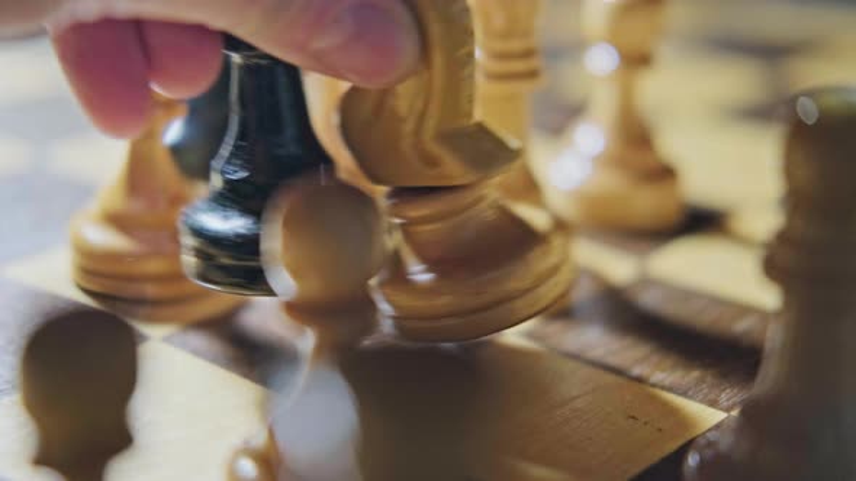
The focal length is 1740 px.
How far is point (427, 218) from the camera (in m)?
0.30
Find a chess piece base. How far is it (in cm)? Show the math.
Position in the image: (476, 293)
Edges: (383, 313), (573, 270)
Apparent size = √((573 - 383)² + (313 - 270)²) = 195 px
Actual size ≈ 3.4 cm
Depth = focal length × actual size / apparent size = 1740 × 3.4 / 195 = 30.3 cm
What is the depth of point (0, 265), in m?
0.36
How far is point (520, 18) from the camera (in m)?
0.34
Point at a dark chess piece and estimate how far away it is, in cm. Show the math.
Position in the image: (248, 171)
Edges: (216, 287), (280, 61)
Apparent size = √((280 - 216)² + (287 - 61)²) = 235 px
Actual size ≈ 4.2 cm
Depth = focal length × actual size / apparent size = 1740 × 4.2 / 235 = 31.1 cm
